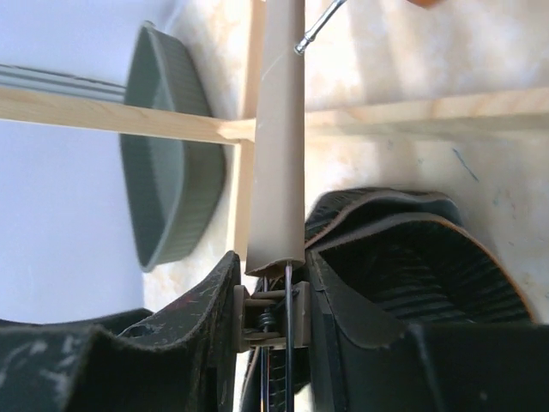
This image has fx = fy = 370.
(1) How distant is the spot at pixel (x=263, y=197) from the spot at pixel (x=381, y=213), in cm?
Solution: about 7.4 centimeters
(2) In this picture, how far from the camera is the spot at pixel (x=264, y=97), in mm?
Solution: about 171 millimeters
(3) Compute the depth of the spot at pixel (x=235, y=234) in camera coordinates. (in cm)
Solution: about 39.4 centimeters
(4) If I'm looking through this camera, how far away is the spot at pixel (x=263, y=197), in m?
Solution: about 0.151 meters
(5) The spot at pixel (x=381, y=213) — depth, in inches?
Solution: about 7.6 inches
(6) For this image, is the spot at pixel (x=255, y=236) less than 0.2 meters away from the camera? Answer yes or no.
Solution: yes
